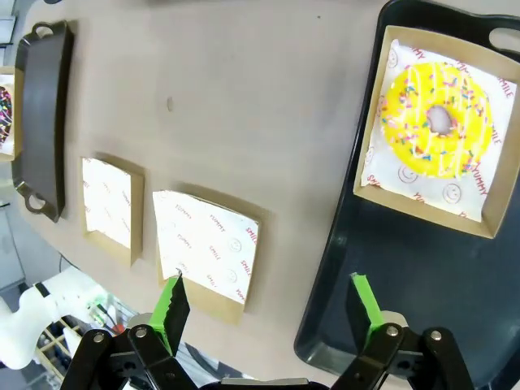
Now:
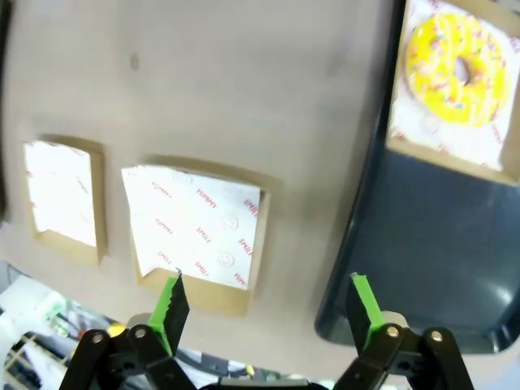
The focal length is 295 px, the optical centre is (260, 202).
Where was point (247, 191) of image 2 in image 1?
[249, 221]
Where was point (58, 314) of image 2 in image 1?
[98, 305]
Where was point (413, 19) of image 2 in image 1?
[394, 71]
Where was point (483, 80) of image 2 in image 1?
[457, 130]
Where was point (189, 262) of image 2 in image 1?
[202, 273]
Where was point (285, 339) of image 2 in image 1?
[277, 355]
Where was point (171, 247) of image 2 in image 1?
[189, 259]
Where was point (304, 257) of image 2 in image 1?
[293, 283]
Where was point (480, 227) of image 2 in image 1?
[464, 277]
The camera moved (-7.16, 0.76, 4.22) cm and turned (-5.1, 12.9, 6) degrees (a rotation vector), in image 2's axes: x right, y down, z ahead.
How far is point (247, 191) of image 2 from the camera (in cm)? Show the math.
Match in image 1: (249, 221)
Lens distortion: small
With the camera's turn undone = (249, 221) rotated by (5.1, -12.9, -6) degrees = (182, 199)
Disparity in x = 182 - 247 = -65 px
Pixels from centre = 182 - 260 = -78 px
Depth = (focal length * move right - pixels from centre * move ahead) / disparity = (295 * (-7.16) - (-78) * 4.22) / (-65) = (-2112.2 - (-329.16)) / (-65) = -1783.04 / (-65) = 27.4 cm
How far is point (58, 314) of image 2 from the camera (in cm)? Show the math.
Match in image 1: (98, 305)
Lens distortion: too large to triangulate
Depth by eye: about 58.9 cm
